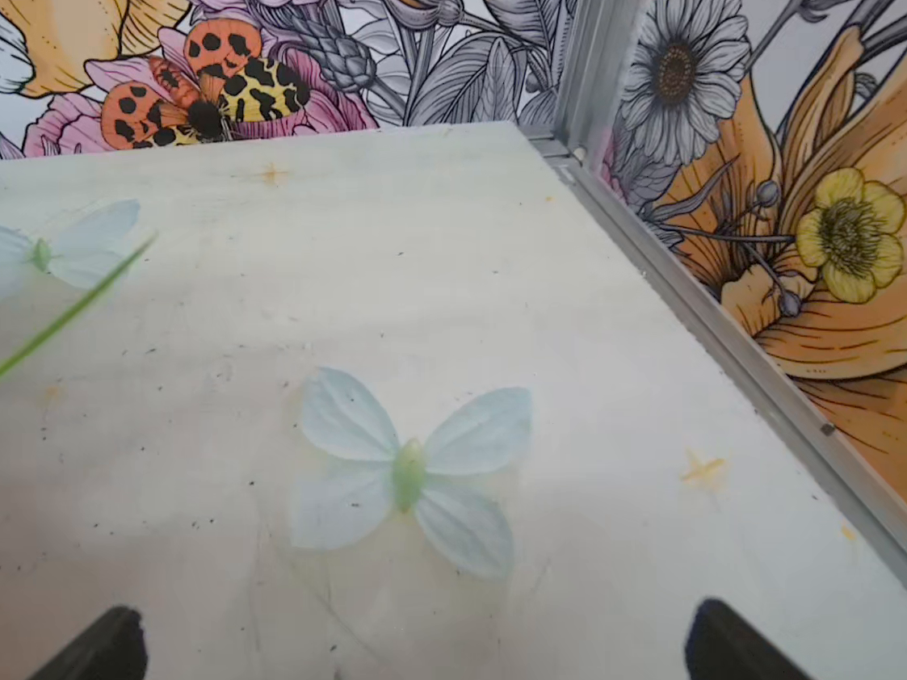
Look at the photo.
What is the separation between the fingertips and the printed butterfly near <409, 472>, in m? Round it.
0.13 meters
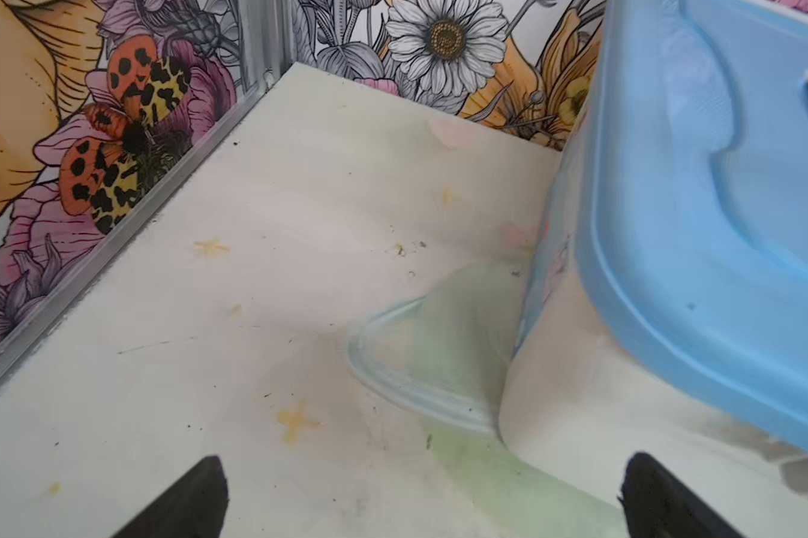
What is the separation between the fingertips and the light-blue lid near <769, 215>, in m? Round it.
0.13 meters
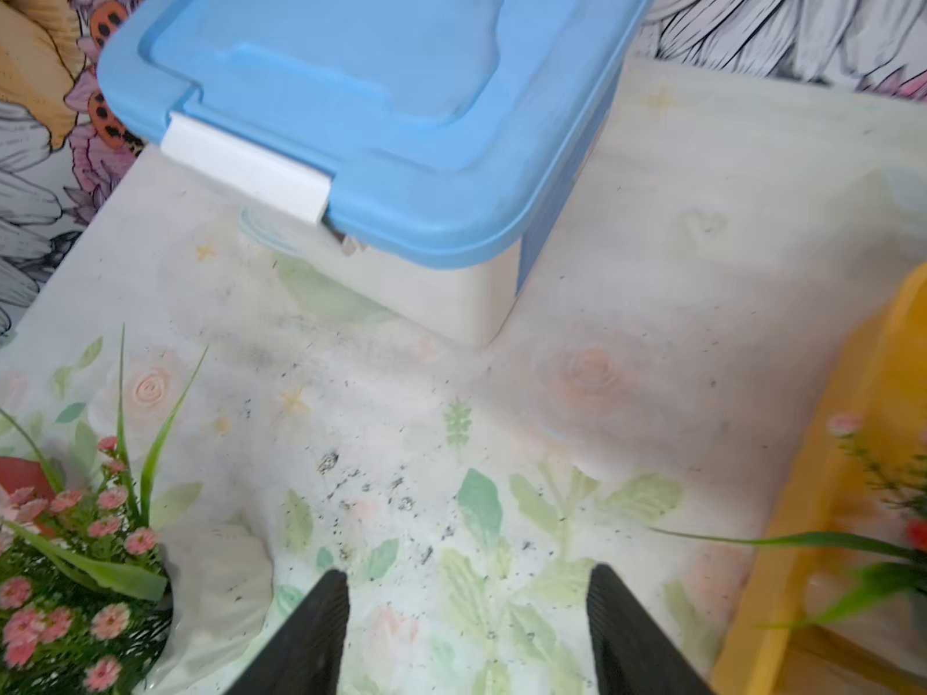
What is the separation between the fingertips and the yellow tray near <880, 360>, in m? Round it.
0.26 meters
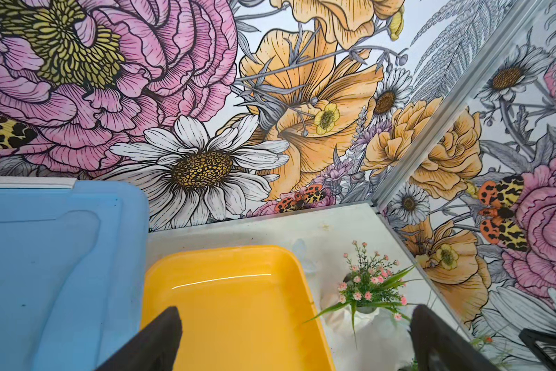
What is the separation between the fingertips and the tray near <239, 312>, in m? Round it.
0.36 meters
